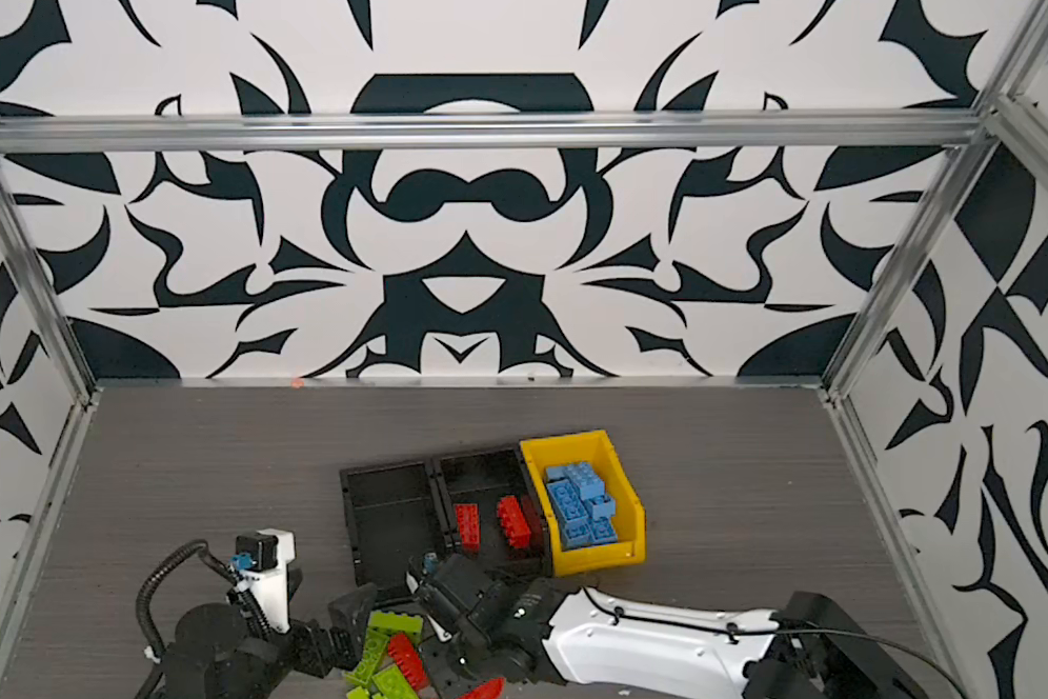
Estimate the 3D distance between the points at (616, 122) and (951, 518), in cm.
66.3
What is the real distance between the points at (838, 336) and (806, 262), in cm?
15.9
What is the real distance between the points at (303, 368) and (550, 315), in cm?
39.4
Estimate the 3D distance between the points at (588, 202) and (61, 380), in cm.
83.3
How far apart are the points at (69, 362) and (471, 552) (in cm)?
68.3
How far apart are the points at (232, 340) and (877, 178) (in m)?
0.917
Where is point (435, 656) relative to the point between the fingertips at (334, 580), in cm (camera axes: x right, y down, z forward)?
10.5, 7.5, -1.8
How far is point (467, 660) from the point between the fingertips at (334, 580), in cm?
16.6
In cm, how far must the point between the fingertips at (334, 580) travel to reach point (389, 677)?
16.7
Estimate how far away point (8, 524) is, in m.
1.075
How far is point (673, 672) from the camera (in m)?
0.561
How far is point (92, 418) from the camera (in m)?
1.239
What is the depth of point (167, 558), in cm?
58.5
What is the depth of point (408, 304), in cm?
117.7
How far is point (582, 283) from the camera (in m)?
1.153
